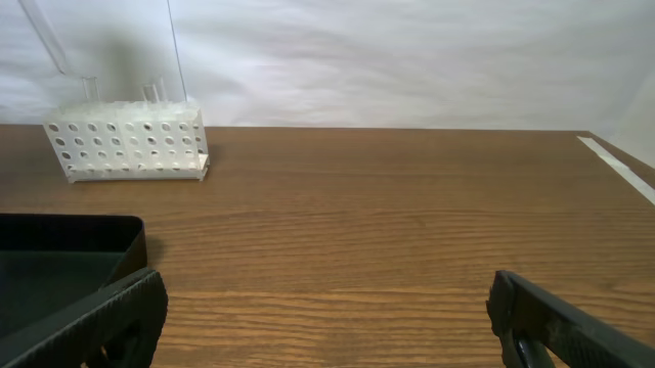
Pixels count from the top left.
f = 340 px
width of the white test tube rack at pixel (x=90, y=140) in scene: 0.101 m.
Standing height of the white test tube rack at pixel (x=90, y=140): 0.090 m.
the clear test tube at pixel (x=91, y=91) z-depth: 0.584 m.
